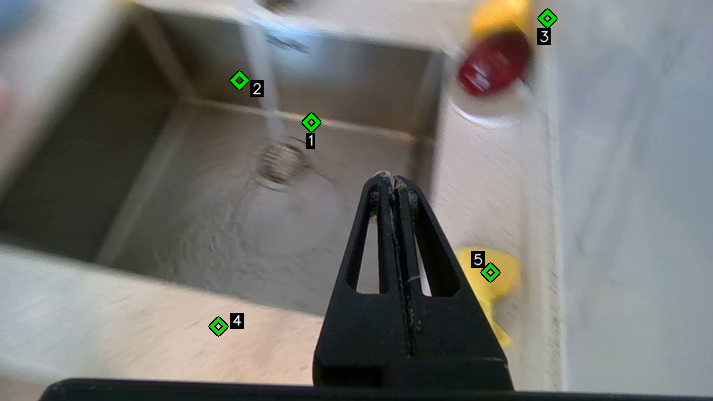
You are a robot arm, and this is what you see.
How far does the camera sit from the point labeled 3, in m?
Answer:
0.442 m.
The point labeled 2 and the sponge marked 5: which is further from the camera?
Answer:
The point labeled 2.
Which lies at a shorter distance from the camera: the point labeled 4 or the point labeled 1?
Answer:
The point labeled 4.
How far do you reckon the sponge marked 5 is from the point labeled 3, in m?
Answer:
0.332 m.
